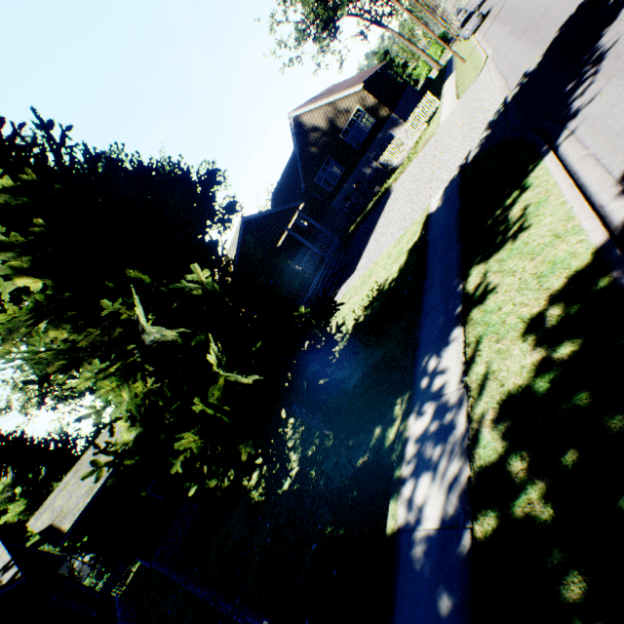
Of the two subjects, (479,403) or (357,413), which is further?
(357,413)

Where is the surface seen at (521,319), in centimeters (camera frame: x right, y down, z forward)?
(280, 10, 418)

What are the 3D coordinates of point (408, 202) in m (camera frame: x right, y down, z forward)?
(4.40, -5.02, 14.29)

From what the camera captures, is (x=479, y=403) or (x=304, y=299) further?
(x=304, y=299)

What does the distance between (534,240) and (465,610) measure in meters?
4.79

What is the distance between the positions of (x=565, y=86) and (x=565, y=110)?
1218 mm

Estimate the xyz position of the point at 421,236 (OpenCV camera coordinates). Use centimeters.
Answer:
(339, -234, 965)

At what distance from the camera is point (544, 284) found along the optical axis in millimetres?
4168

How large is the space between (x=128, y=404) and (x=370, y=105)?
2995 centimetres

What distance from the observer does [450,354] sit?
5070mm

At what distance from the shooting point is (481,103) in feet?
41.3

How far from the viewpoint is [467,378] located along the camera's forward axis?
14.5ft

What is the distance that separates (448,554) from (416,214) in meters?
10.9

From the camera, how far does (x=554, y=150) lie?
6.05 m

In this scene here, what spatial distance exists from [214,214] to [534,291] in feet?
149

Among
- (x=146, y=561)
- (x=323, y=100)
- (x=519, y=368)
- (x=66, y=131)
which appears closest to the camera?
(x=519, y=368)

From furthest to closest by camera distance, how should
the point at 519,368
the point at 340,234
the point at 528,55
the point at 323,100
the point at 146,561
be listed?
the point at 340,234 > the point at 323,100 > the point at 146,561 > the point at 528,55 > the point at 519,368

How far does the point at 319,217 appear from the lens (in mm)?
39781

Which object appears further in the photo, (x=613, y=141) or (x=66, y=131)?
(x=66, y=131)

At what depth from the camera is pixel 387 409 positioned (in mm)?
6008

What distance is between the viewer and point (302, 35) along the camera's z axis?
126 feet

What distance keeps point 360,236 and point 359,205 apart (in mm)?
10895

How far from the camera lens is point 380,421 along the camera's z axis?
591cm
